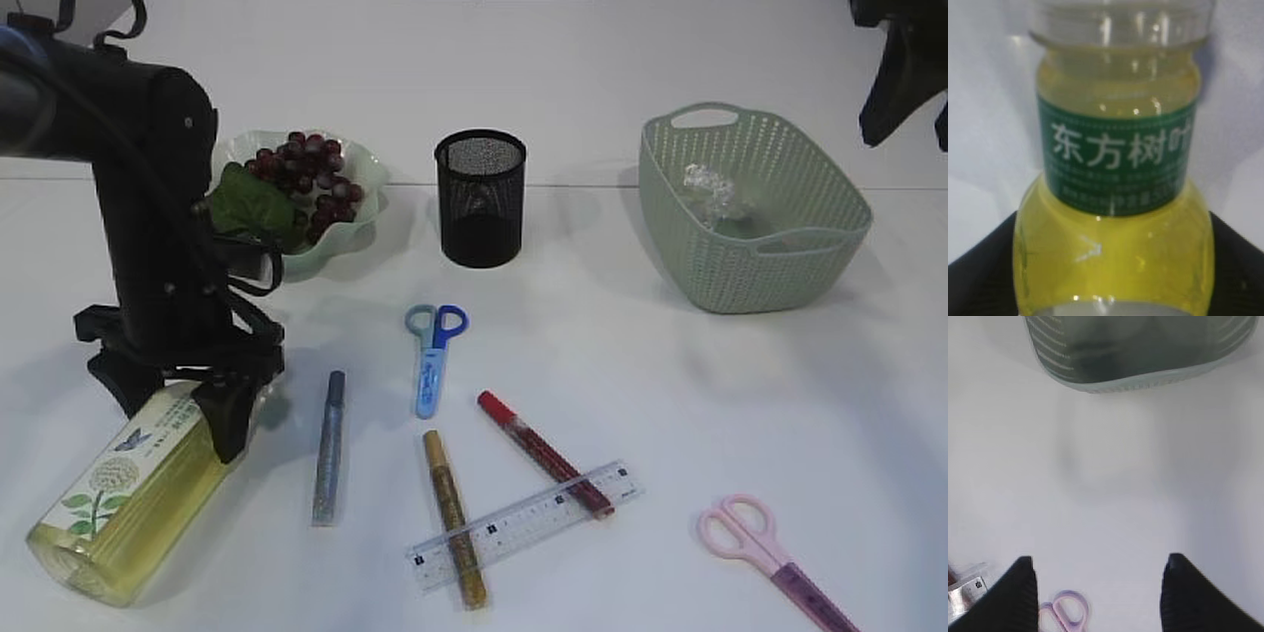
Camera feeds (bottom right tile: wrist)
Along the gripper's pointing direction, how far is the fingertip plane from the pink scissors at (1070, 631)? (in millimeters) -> Still 172 mm.
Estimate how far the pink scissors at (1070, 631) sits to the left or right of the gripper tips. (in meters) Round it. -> Maybe 0.02 m left.
